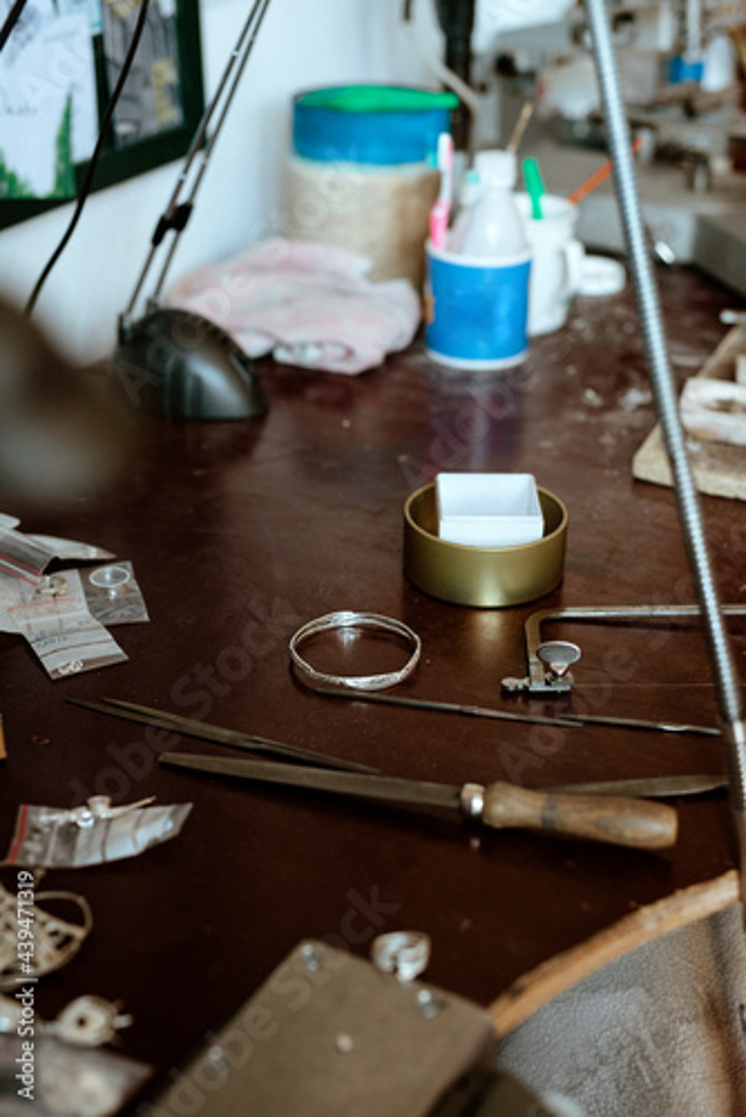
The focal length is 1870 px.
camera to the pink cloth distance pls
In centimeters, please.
135.5 centimeters
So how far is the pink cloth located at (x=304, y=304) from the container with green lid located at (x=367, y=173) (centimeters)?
12.4 centimeters
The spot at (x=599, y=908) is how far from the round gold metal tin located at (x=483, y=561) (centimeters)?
23.8 centimeters
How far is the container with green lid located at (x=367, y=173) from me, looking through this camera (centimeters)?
140.2 centimeters
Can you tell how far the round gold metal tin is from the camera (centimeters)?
100.4 centimeters
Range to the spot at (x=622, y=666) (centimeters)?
97.6 centimeters
